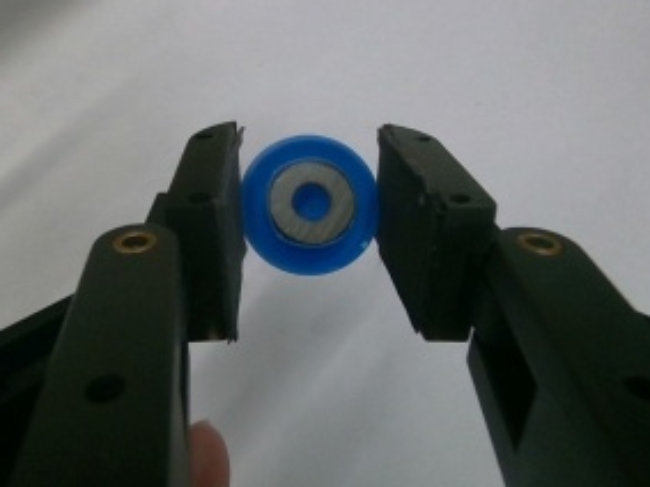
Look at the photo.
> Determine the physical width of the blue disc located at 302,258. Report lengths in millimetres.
My estimate is 26 millimetres.
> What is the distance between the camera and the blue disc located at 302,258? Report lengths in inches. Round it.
4 inches.
